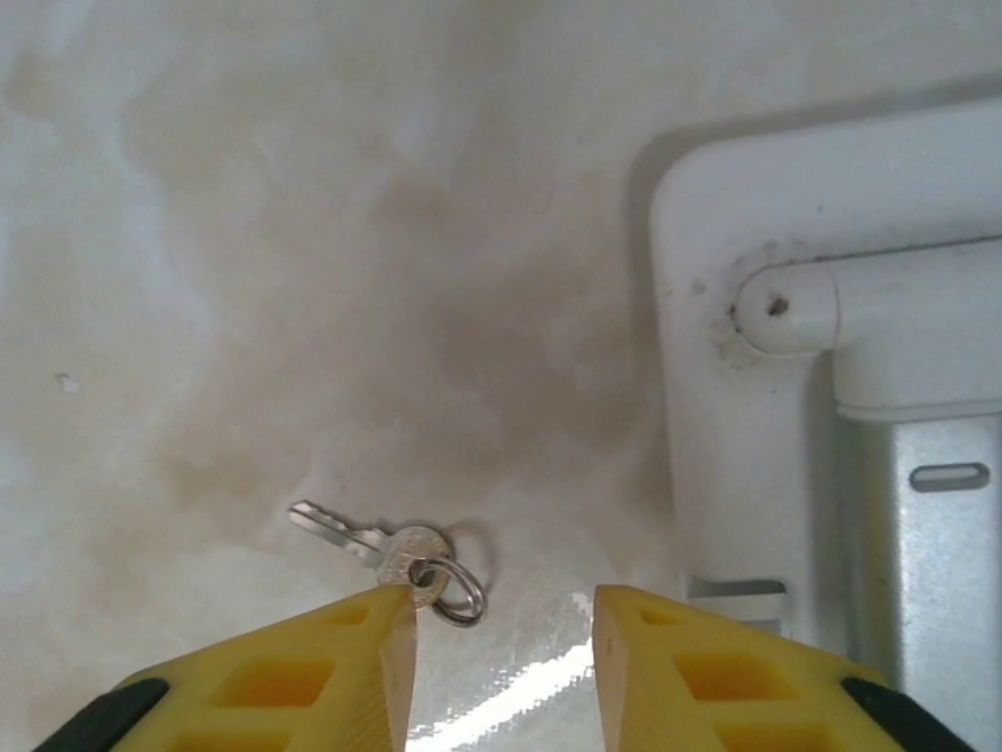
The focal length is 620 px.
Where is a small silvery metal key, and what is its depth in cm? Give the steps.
Position in the image: (412, 555)
Endpoints: (377, 575), (412, 524)
Size in pixels = √((412 - 377)² + (575 - 524)²) = 62 px
True size ≈ 1.2 cm
Depth = focal length × true size / size in pixels = 620 × 1.2 / 62 = 12.0 cm
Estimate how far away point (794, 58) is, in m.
0.095
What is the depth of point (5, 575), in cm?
13.5
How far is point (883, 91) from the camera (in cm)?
9.3
